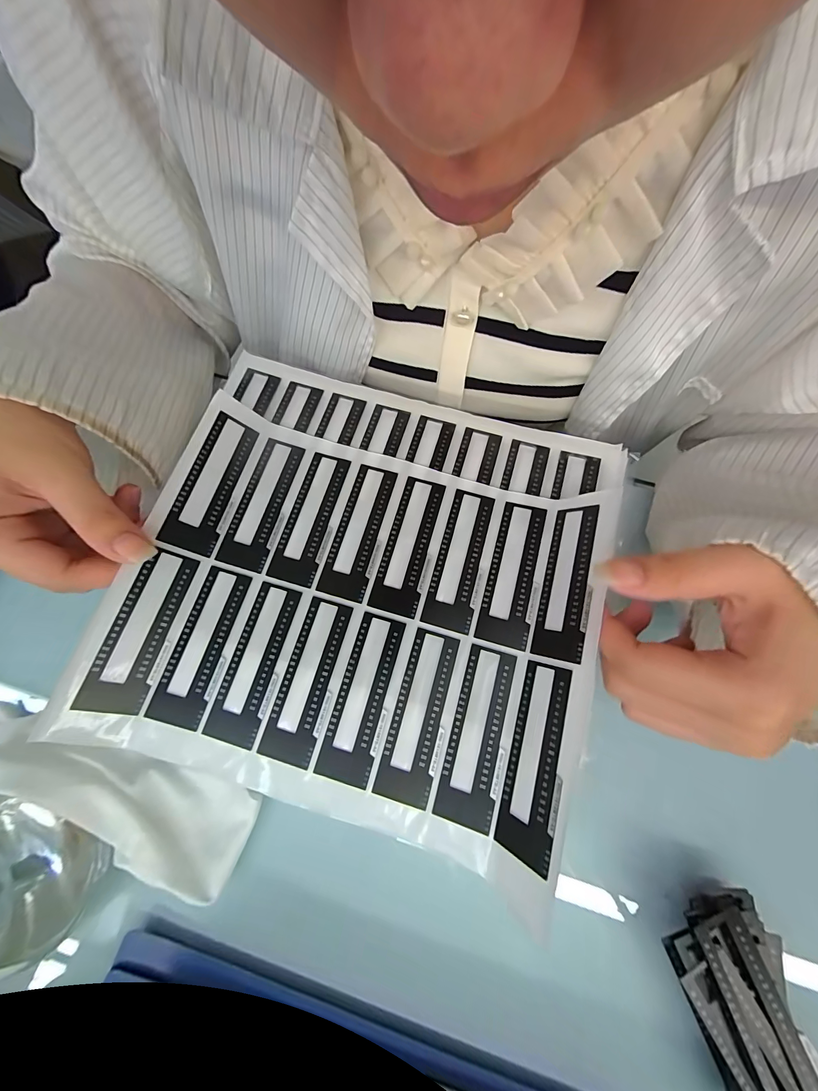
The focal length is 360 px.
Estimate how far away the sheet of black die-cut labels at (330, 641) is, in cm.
20.9
